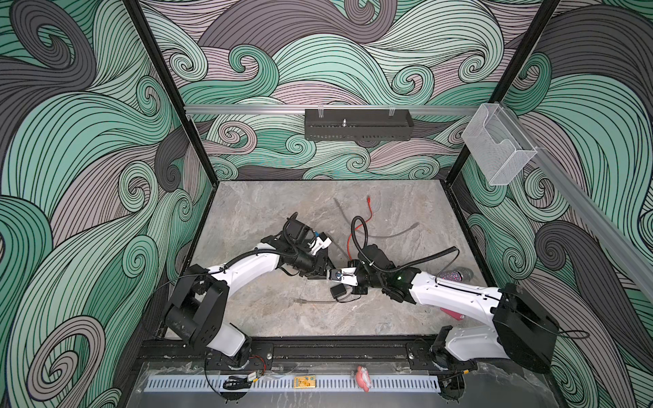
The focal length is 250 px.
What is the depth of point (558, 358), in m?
0.709
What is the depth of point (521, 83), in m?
0.850
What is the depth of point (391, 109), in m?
0.966
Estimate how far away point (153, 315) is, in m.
0.826
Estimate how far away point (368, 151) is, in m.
1.176
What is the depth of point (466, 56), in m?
0.859
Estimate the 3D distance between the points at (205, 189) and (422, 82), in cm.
105.8
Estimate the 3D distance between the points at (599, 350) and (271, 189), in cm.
118.8
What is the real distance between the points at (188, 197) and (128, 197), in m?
0.336
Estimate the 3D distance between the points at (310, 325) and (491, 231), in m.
0.795
